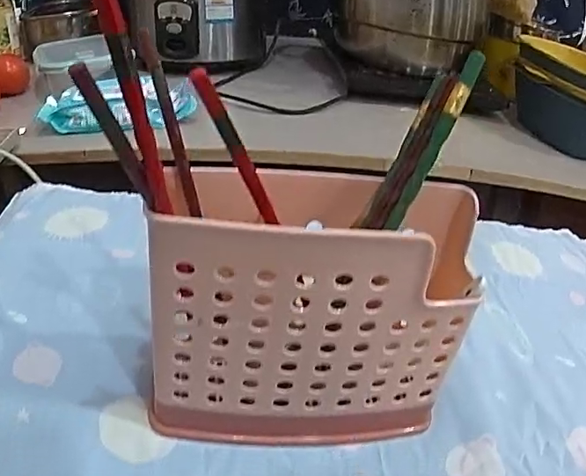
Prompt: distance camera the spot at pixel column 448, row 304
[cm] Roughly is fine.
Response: 28 centimetres

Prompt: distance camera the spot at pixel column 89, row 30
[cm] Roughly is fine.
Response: 96 centimetres

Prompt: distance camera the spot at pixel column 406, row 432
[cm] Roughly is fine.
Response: 33 centimetres

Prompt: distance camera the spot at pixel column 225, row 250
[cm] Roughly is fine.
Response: 24 centimetres

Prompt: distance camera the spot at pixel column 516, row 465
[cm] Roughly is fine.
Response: 32 centimetres

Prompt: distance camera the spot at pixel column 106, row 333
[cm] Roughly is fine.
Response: 37 centimetres

